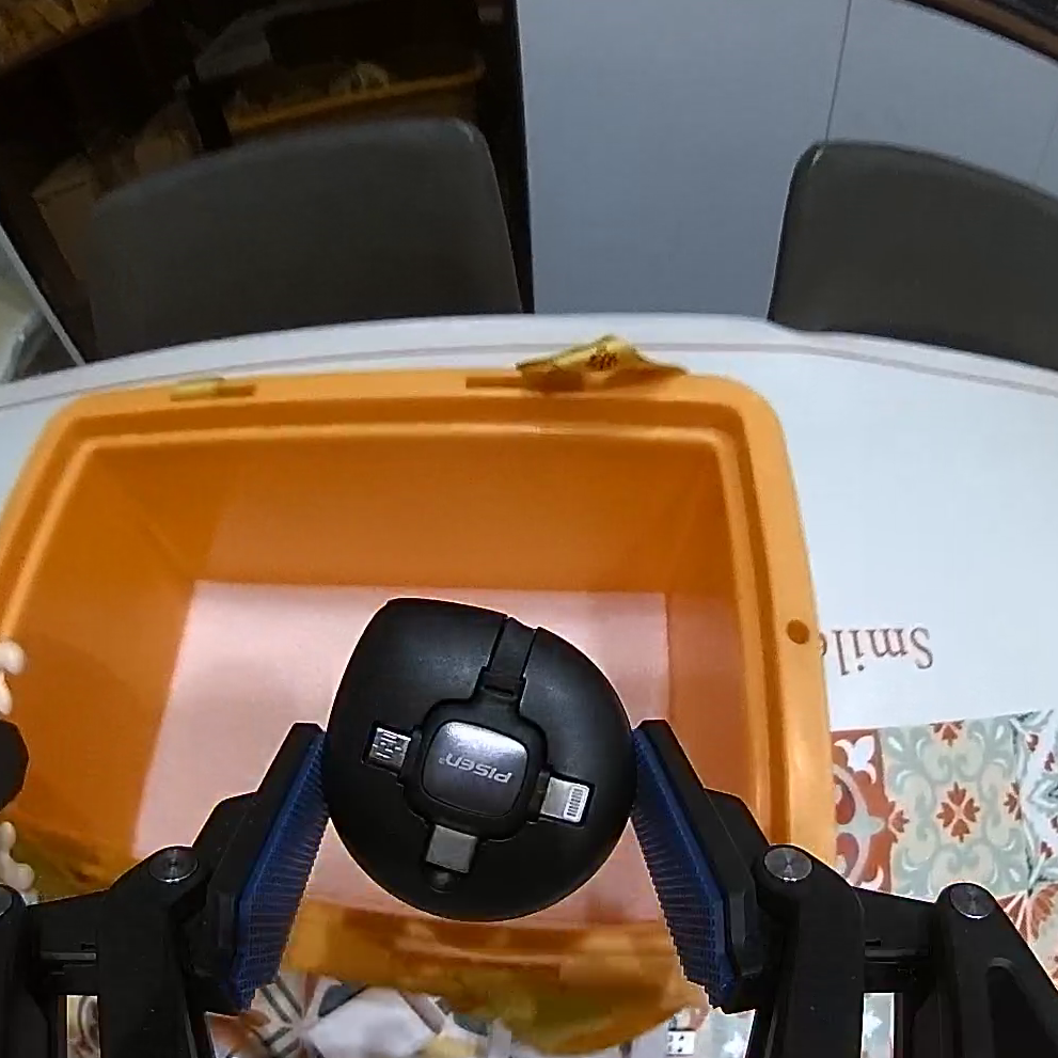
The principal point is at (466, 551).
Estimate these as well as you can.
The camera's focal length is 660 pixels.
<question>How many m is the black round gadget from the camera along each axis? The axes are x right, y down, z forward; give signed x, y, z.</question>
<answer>(0.000, 0.031, 0.101)</answer>
